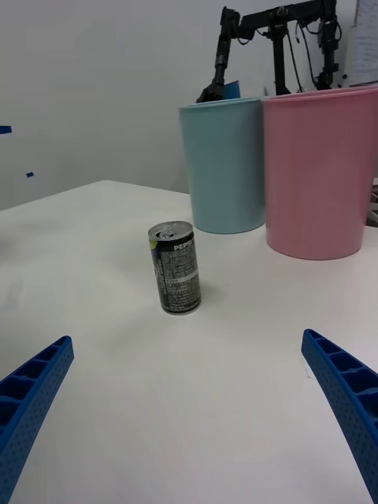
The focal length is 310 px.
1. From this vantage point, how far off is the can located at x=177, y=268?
approx. 35.0 cm
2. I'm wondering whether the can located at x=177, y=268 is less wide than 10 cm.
yes
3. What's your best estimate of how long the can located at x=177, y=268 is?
approx. 11.4 cm
